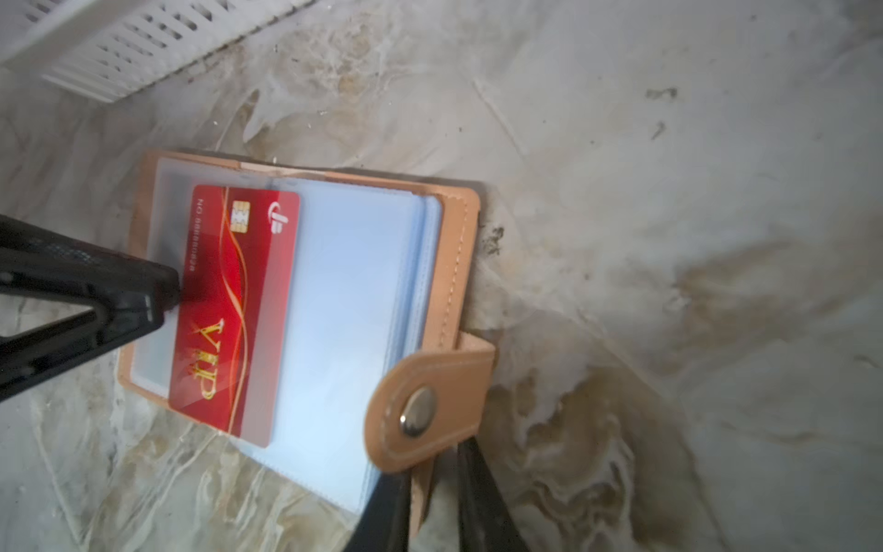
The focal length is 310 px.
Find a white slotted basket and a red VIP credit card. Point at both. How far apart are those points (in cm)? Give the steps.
White slotted basket: pixel (99, 47), depth ~ 12.3 cm
Red VIP credit card: pixel (243, 223), depth ~ 11.5 cm
Difference across the image ~ 9.2 cm
Depth difference = 12.3 - 11.5 = 0.8 cm
Total distance = sqrt(difference across the image**2 + depth difference**2) = sqrt(9.2**2 + 0.8**2) = 9.2 cm
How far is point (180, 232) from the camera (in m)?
0.126
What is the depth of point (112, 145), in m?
0.163
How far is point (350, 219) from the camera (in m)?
0.101
